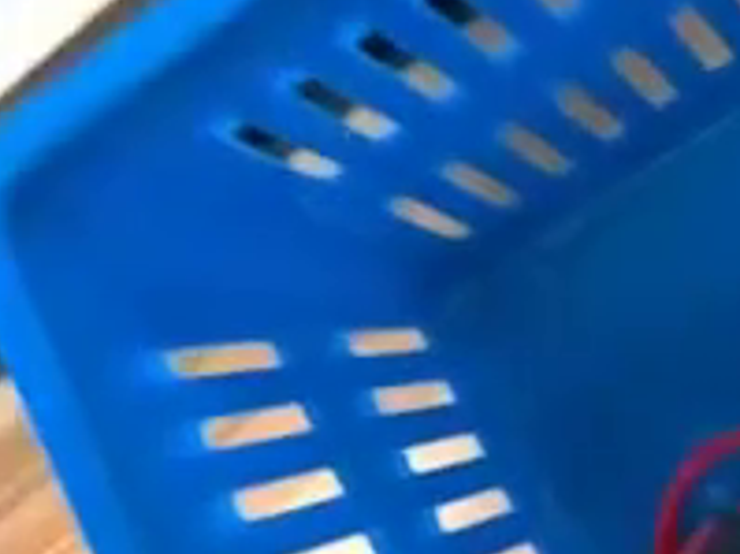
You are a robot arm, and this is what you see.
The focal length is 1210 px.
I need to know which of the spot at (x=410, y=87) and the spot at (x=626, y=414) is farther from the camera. the spot at (x=626, y=414)
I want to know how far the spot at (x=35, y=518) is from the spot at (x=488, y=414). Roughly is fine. 7 cm
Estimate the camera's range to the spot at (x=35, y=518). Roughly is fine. 18 cm
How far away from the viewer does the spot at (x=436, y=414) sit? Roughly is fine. 14 cm
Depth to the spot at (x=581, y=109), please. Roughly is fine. 12 cm
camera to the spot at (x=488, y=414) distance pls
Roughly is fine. 14 cm
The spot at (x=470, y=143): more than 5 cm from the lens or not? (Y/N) Y
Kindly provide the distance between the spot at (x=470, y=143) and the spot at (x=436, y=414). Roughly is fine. 3 cm
